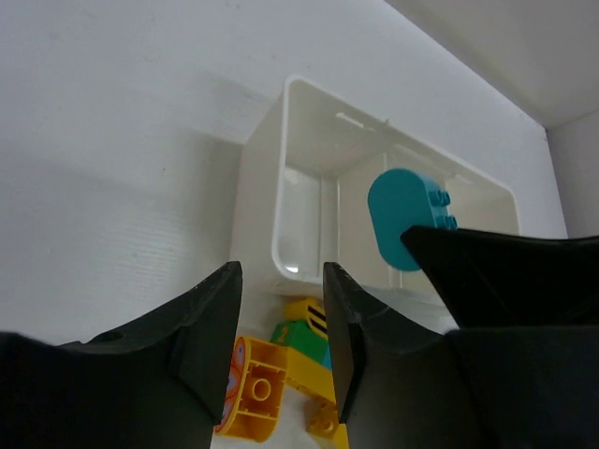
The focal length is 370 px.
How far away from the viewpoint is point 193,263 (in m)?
0.269

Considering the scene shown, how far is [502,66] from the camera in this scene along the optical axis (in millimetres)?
663

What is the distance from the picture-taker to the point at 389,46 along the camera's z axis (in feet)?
1.674

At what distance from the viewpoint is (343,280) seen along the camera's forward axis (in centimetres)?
12.0

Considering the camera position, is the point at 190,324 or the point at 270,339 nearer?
the point at 190,324

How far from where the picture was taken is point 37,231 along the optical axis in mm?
219

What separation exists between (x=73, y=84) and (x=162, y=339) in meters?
0.256

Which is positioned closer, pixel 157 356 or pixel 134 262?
pixel 157 356

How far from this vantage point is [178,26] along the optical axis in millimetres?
316

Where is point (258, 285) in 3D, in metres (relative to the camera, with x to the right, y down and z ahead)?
(-0.032, 0.042, 0.274)

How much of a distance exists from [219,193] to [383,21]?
39.4cm

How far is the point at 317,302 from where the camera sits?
0.291 m

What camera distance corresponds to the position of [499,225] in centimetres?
39.6

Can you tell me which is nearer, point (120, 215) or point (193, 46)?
point (120, 215)

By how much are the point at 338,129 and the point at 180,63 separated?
14.6 centimetres

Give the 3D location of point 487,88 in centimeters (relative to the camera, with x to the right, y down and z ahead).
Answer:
(34.2, -26.1, 66.9)

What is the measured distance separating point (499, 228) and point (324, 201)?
0.652 feet

